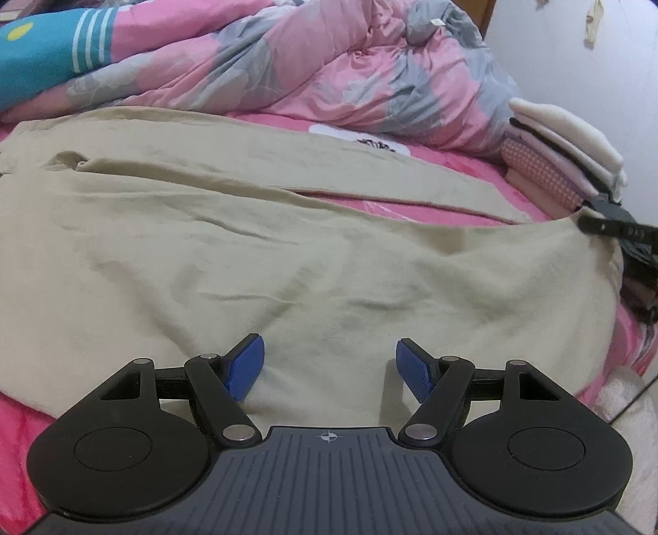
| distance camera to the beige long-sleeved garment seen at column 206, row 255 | 0.189 metres |
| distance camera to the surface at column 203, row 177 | 0.252 metres |
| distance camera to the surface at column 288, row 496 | 0.044 metres |
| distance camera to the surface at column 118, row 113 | 0.356 metres |
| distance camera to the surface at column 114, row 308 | 0.139 metres |
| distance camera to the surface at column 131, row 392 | 0.075 metres |
